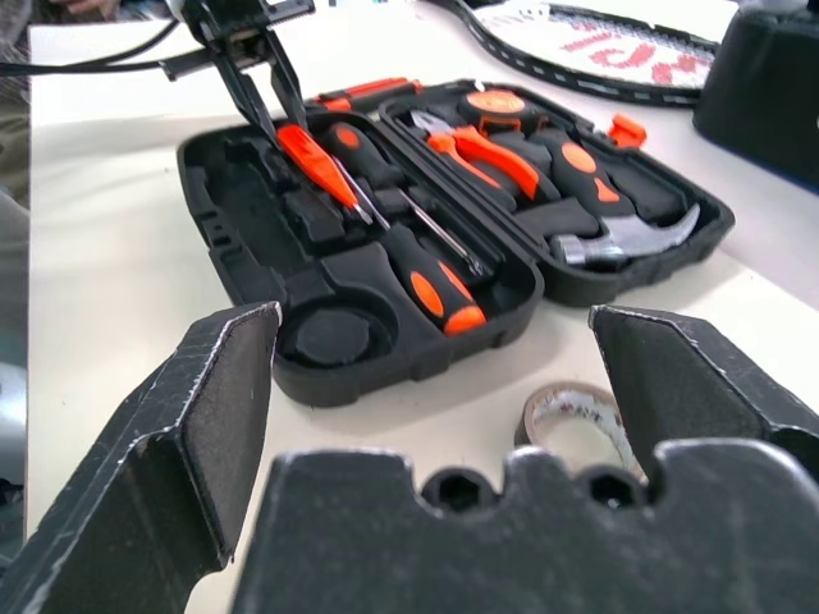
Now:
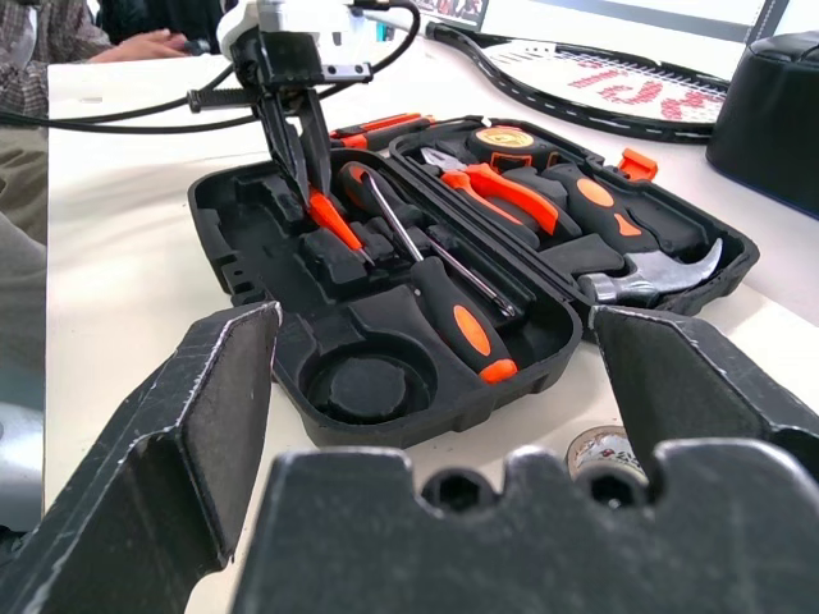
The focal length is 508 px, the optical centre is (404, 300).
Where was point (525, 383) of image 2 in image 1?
[482, 337]
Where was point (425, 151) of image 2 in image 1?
[415, 114]
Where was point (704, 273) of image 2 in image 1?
[676, 238]
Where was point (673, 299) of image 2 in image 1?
[640, 263]
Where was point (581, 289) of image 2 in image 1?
[551, 252]
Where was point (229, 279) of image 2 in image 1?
[209, 233]
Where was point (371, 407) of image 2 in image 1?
[336, 356]
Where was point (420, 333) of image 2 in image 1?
[388, 288]
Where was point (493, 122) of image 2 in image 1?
[486, 86]
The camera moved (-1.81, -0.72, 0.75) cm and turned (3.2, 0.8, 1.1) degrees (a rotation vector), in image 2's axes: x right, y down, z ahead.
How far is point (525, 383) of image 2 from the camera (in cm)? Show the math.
In image 1: (482, 337)
Lens distortion: small
Corrected for the turn = (482, 337) rotated by (-3.2, -0.8, -1.1) degrees = (476, 364)
Disparity in x = 476 - 525 = -49 px
Pixels from centre = 476 - 404 = 72 px
Depth = (focal length * move right - pixels from centre * move ahead) / disparity = (508 * (-1.81) - 72 * 0.75) / (-49) = (-919.48 - 54) / (-49) = -973.48 / (-49) = 19.9 cm
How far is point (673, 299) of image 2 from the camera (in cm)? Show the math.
In image 1: (640, 263)
Lens distortion: small
Corrected for the turn = (640, 263) rotated by (-3.2, -0.8, -1.1) degrees = (630, 287)
Disparity in x = 630 - 673 = -43 px
Pixels from centre = 630 - 404 = 226 px
Depth = (focal length * move right - pixels from centre * move ahead) / disparity = (508 * (-1.81) - 226 * 0.75) / (-43) = (-919.48 - 169.5) / (-43) = -1088.98 / (-43) = 25.3 cm
